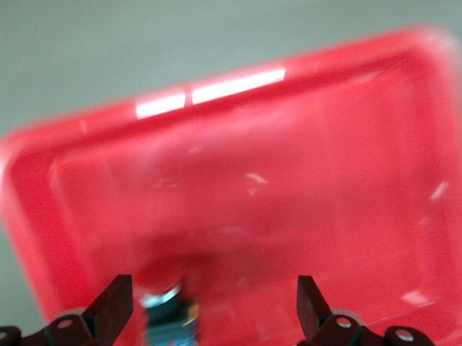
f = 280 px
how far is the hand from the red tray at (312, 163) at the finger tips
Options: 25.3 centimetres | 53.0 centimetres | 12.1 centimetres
12.1 centimetres

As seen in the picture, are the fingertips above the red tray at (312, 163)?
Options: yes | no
no

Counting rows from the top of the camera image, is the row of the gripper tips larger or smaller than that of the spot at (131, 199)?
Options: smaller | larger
larger

